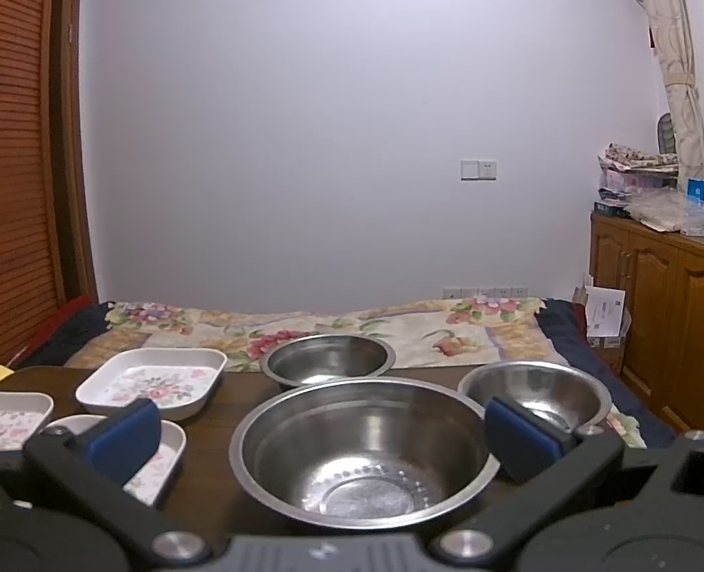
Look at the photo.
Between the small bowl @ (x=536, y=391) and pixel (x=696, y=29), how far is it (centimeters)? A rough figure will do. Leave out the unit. 217
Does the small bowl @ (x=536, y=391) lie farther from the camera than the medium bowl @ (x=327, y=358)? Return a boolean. False
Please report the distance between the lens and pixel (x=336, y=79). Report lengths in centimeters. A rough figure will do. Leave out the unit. 214
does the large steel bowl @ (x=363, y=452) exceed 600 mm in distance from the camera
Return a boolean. False
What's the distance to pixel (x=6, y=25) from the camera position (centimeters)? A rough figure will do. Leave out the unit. 95
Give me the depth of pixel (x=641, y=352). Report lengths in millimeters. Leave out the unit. 1748
